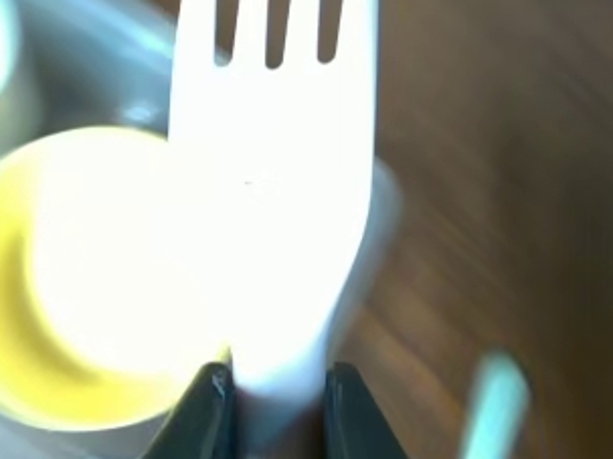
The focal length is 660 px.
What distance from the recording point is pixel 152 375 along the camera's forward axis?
0.289m

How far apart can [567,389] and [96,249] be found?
25.1cm

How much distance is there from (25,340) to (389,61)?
23.6 centimetres

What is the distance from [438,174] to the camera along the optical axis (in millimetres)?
362

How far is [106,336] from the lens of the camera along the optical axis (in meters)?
0.294

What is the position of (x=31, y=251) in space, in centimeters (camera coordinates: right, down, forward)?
(-12.5, 1.0, 29.2)

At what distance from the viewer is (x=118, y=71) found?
0.339m

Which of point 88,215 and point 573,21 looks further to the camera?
point 573,21

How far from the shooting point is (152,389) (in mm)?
282

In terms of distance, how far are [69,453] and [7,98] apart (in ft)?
0.551

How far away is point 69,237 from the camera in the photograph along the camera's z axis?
0.297 m

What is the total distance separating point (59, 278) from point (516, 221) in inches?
9.40

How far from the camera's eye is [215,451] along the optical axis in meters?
0.075

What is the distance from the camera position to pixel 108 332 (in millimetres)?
294

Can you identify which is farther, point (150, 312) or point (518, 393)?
point (518, 393)

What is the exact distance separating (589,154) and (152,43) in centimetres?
25.3

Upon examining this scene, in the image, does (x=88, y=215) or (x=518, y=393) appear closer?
(x=88, y=215)

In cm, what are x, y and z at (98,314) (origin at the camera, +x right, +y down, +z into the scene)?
(-9.4, 3.8, 29.4)

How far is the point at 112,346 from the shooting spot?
294 millimetres

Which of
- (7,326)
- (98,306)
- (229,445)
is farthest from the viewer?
(98,306)

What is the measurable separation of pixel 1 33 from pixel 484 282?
0.263 m

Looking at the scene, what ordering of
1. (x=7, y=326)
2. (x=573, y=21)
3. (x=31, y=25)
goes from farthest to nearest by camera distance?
(x=573, y=21)
(x=31, y=25)
(x=7, y=326)

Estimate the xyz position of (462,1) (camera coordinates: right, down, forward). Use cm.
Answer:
(9.1, -13.4, 37.9)
